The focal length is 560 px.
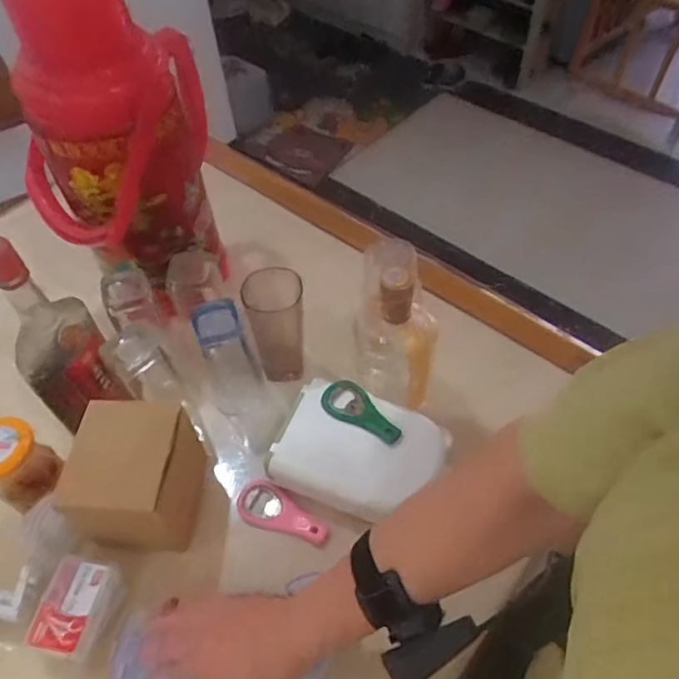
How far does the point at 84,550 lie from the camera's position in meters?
0.54

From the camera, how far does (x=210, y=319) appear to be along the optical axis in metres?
0.57

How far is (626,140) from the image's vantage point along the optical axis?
2.43 m

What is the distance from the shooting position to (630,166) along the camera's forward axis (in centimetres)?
238.8

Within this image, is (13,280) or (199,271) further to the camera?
(199,271)

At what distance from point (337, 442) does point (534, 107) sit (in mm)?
2263

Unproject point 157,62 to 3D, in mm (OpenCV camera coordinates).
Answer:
(-181, -275, 552)

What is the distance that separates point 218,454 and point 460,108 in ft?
7.67

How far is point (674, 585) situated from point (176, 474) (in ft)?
1.30

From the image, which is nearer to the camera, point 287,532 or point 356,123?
point 287,532

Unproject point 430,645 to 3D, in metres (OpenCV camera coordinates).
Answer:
(0.066, 0.221, 0.402)

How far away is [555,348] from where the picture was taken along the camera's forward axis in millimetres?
705

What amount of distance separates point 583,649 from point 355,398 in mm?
351

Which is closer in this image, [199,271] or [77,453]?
[77,453]

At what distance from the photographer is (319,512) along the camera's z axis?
568 mm

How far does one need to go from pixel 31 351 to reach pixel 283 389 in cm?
27.3

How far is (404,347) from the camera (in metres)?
0.57

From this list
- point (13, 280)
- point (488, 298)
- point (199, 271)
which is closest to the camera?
point (13, 280)

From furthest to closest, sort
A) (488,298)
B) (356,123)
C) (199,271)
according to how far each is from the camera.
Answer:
(356,123), (488,298), (199,271)

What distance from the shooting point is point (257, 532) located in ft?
1.86

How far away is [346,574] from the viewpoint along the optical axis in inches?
16.41

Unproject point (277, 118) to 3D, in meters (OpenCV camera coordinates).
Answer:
(-0.262, -0.933, 2.345)

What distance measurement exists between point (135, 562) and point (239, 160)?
61.3 centimetres
